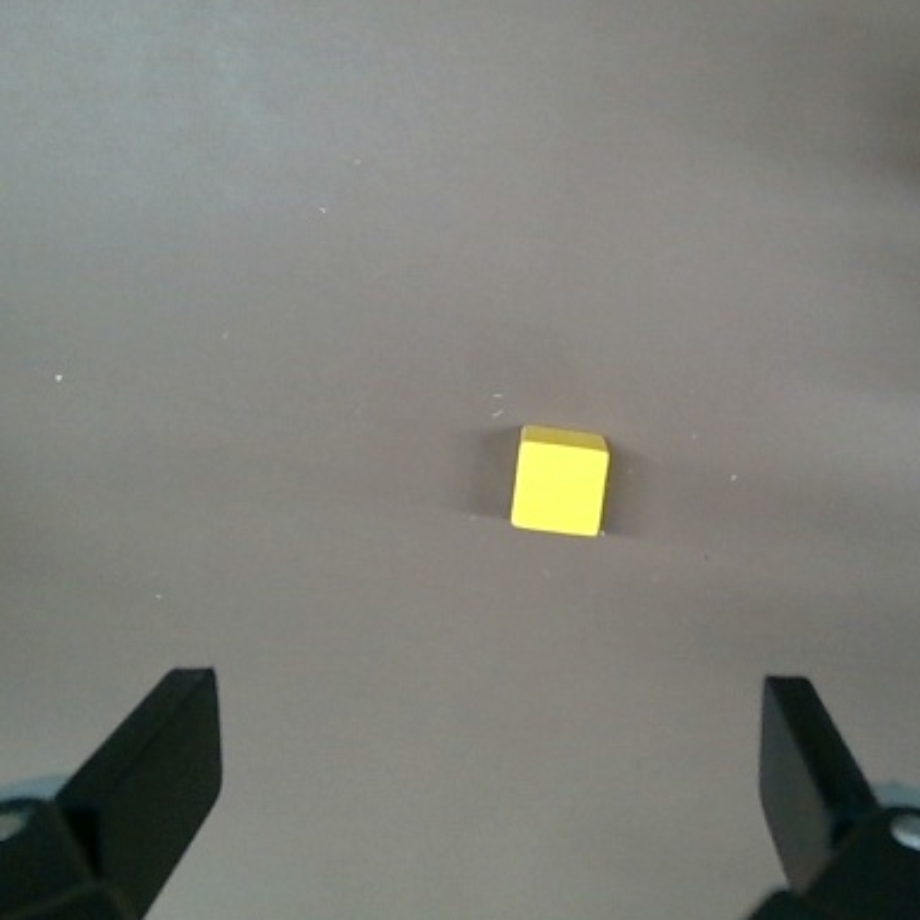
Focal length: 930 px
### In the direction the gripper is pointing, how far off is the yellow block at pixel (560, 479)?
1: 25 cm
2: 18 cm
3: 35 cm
3

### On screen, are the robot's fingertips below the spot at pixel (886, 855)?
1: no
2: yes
1

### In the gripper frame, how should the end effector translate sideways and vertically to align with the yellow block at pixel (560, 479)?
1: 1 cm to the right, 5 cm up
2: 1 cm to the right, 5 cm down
2

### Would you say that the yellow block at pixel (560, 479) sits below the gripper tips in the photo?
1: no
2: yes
1

